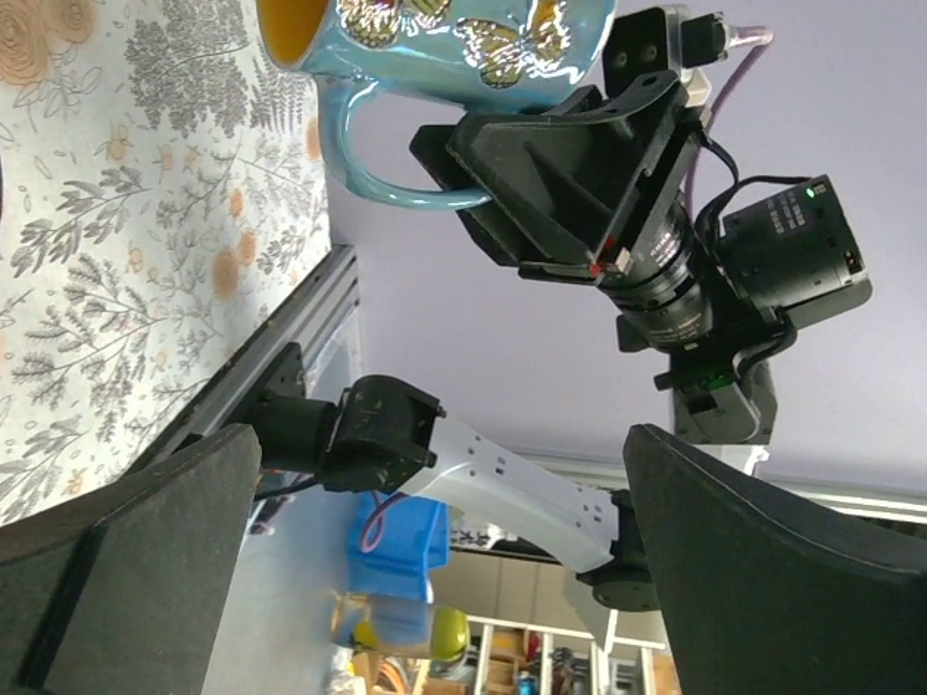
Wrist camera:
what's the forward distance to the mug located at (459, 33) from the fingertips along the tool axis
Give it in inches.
Still 5.1 in.
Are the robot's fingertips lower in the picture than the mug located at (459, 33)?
Yes.
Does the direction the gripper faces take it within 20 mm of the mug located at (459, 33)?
No
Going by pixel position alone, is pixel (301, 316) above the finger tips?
Yes.
